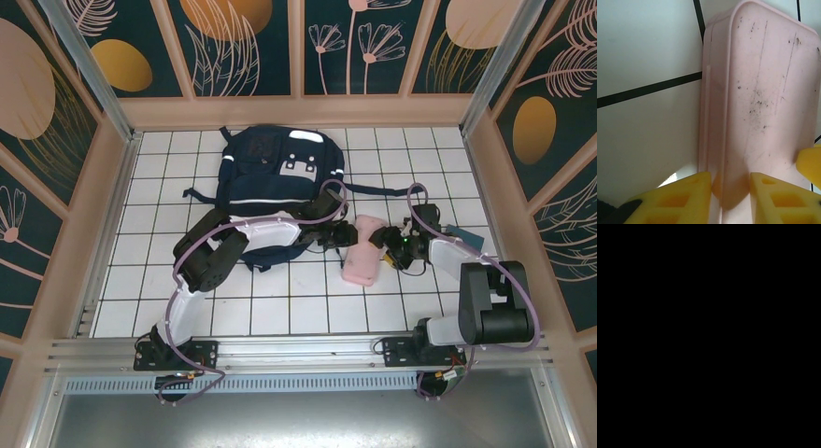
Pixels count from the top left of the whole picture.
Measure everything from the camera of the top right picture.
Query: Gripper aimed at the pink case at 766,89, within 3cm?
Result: no
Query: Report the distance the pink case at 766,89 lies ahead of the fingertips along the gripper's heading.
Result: 2.0cm from the fingertips.
